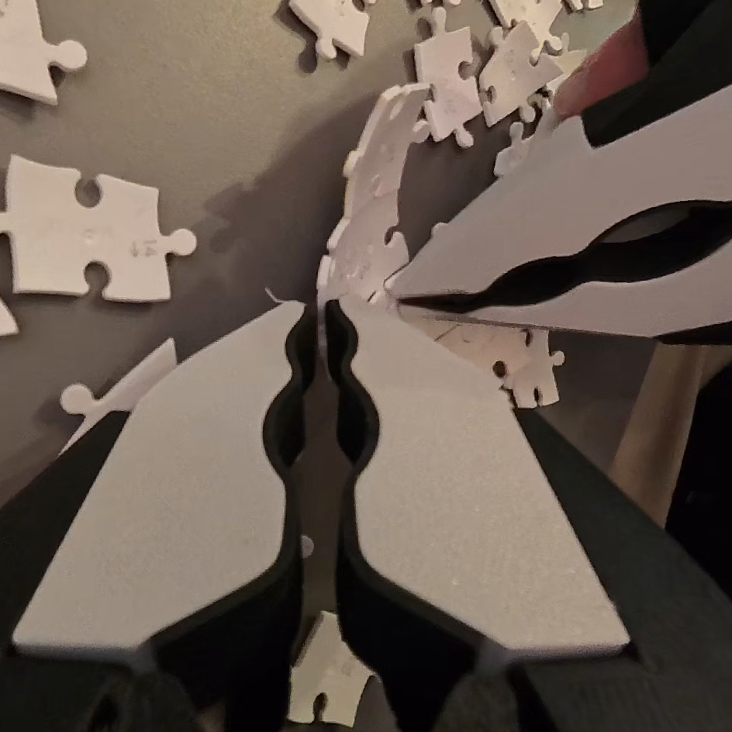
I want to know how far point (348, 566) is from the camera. Roughly 7.3 centimetres.
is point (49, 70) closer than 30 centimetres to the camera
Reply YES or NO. YES.
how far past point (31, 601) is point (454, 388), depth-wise Roughly 3.5 centimetres.
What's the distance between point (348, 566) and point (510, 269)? Roughly 9.8 centimetres.
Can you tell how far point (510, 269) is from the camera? Roughly 15.1 centimetres.
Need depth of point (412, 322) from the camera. Roughly 18.6 centimetres.
